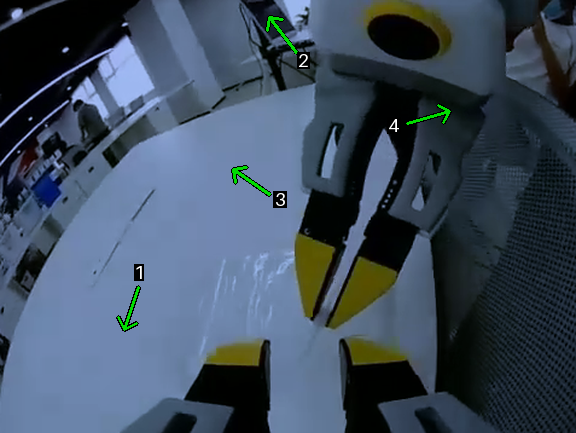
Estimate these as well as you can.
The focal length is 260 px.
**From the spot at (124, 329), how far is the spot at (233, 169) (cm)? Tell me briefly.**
~35.7cm

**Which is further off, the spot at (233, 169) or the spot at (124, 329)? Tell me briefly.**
The spot at (233, 169) is further away.

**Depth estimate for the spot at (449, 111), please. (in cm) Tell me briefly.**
Around 9.1cm.

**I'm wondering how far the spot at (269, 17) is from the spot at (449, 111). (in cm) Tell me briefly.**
99.0cm or so.

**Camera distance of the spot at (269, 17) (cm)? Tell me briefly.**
76.2cm, roughly.

